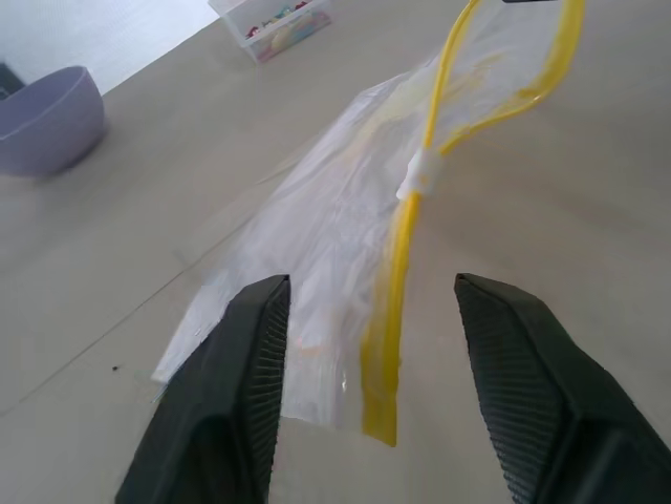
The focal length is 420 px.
1. At what distance from the camera does point (123, 222) appear? Answer in a sentence.
The depth is 29.5 centimeters.
2. At what distance from the camera does point (186, 131) appear? Answer in a sentence.
The depth is 36.2 centimeters.
3. At what distance from the camera does point (134, 400) appear? Answer in a sentence.
The depth is 17.9 centimeters.
